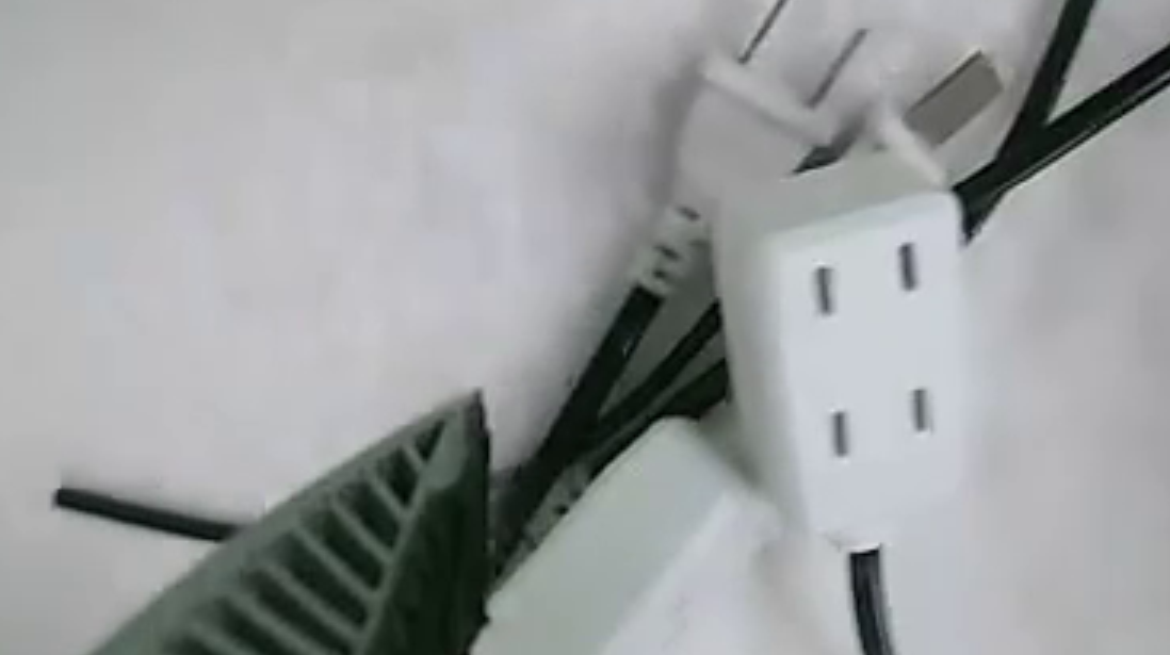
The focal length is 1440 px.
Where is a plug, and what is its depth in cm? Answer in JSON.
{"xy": [839, 260], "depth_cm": 19.7}
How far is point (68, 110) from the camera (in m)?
0.24
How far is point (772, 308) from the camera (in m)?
0.20
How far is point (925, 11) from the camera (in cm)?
22.4
